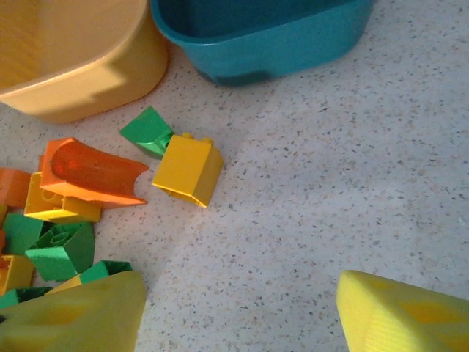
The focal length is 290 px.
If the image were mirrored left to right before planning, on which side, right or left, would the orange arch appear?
right
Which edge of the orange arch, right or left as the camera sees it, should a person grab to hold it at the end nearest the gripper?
right
